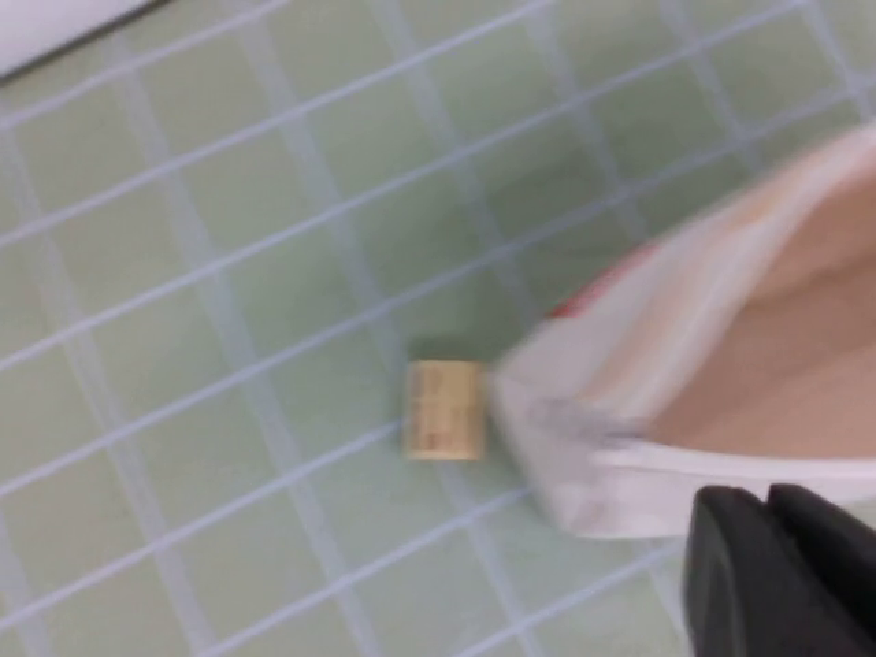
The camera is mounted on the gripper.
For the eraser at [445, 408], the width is 2.8 centimeters.
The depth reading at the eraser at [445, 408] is 29.2 centimeters.
